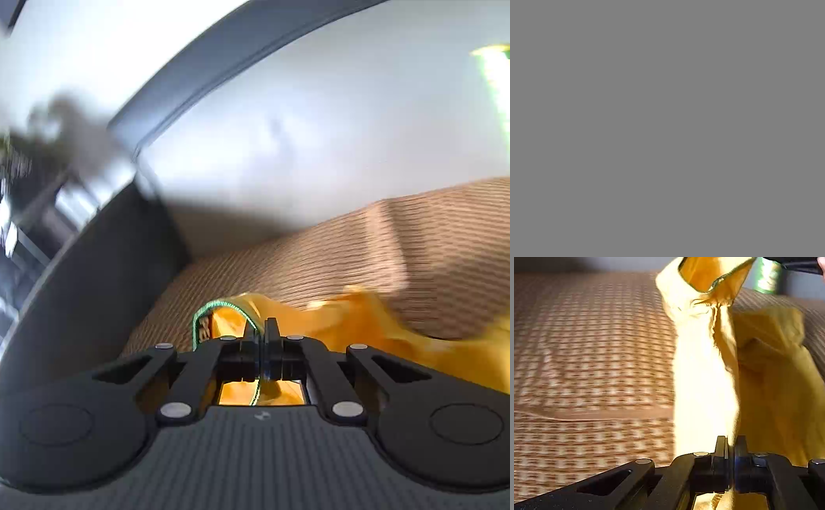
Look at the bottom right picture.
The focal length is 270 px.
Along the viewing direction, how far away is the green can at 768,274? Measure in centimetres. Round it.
It's 62cm away.
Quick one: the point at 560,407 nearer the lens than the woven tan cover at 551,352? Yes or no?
Yes
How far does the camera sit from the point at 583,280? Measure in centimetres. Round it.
50cm.
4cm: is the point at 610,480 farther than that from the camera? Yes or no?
Yes
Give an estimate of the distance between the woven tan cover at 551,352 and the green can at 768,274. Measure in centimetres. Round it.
I get 56cm.
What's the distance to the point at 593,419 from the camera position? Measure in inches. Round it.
It's 10in away.
